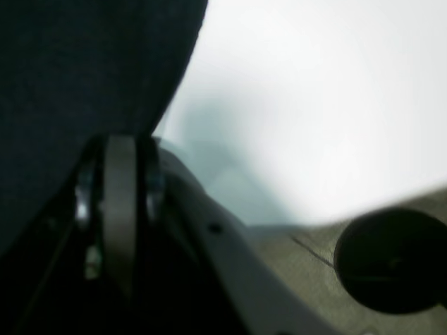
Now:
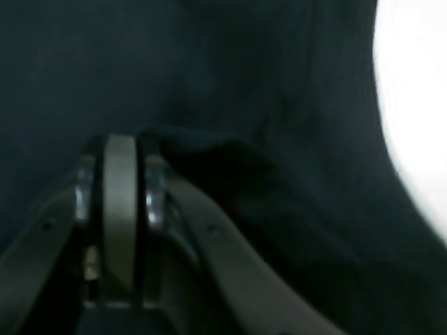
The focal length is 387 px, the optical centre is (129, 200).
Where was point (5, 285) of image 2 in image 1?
on the gripper
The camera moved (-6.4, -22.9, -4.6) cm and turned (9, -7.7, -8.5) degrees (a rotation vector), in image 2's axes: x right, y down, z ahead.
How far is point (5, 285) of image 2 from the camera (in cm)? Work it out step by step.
Match in image 1: it moves with the camera, so can't triangulate
Estimated depth ≈ 6.9 cm
